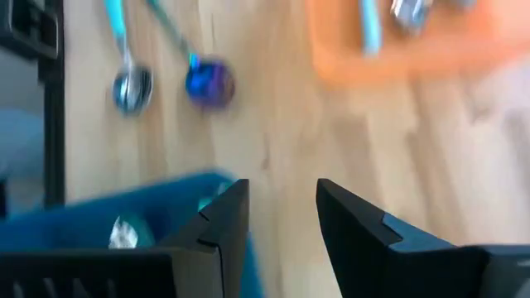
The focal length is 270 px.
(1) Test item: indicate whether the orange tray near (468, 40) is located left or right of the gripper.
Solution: Right.
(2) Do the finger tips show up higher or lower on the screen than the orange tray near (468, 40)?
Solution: Lower.
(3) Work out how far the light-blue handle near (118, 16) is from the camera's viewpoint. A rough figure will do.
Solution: 0.26 metres.
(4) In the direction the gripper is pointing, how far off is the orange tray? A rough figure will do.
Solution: 0.16 metres.
